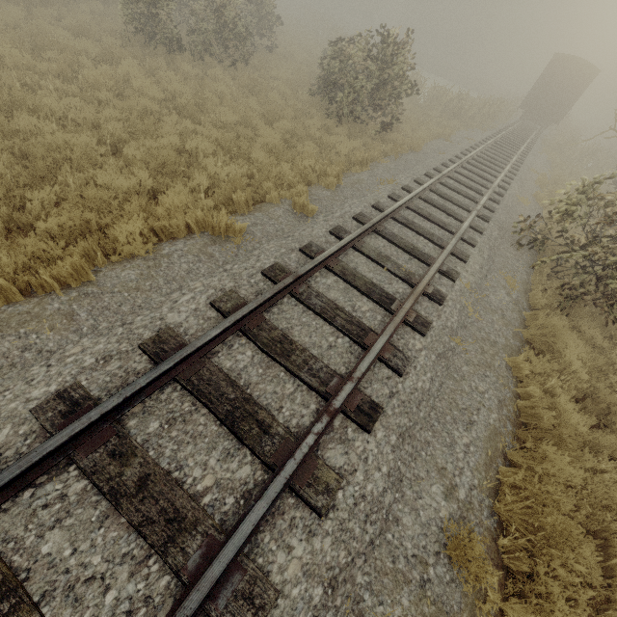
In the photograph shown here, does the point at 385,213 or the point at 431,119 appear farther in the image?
the point at 431,119

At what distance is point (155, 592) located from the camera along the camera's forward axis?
7.09ft

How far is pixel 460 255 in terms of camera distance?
682 centimetres

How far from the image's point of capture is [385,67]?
11391 millimetres

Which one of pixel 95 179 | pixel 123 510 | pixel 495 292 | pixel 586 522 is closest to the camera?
pixel 123 510

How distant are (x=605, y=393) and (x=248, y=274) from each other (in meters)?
6.47

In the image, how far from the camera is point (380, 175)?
9.35 m

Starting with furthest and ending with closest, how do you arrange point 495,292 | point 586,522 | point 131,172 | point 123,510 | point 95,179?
point 495,292 > point 131,172 > point 95,179 > point 586,522 > point 123,510

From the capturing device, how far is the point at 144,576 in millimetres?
2197

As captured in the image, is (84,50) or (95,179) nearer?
(95,179)

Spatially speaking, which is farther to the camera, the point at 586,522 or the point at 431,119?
the point at 431,119

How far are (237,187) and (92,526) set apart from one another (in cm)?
577

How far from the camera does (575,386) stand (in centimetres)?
576

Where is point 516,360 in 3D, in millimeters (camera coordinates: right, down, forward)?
(3501, 869, 5199)

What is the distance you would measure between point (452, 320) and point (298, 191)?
4.26 metres

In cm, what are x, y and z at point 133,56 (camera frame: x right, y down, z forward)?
(-578, -833, 1019)

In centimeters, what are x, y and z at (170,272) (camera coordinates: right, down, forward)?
(-196, -51, 438)

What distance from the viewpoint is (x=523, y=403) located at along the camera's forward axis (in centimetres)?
487

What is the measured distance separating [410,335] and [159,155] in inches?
235

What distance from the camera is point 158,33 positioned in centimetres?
1160

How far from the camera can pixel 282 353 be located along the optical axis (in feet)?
12.3

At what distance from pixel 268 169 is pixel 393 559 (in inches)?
288

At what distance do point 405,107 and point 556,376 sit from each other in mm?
18983
